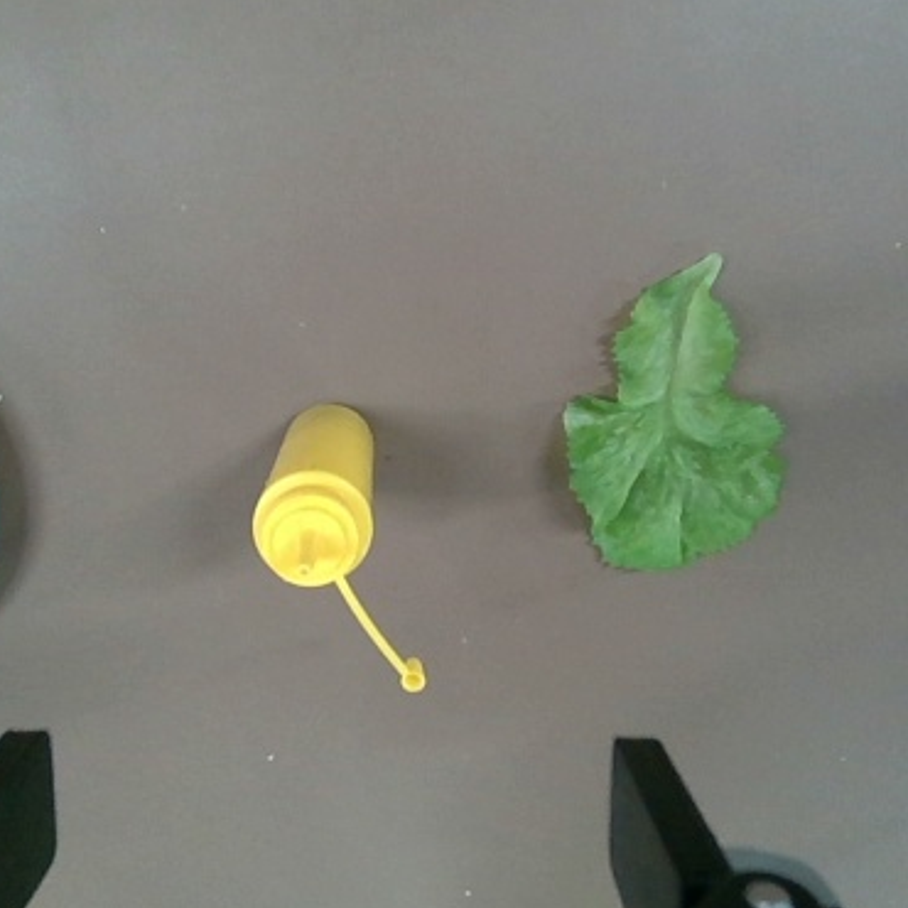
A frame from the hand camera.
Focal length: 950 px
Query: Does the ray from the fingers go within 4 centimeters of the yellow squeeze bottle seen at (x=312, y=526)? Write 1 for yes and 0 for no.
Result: 1
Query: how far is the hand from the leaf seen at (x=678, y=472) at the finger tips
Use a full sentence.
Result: The leaf seen at (x=678, y=472) is located 38.0 centimeters from the end effector's fingertips.
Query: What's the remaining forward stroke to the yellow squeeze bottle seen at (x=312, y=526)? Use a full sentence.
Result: Along where the gripper points, the separation between its tips and the yellow squeeze bottle seen at (x=312, y=526) is 19.8 centimeters.
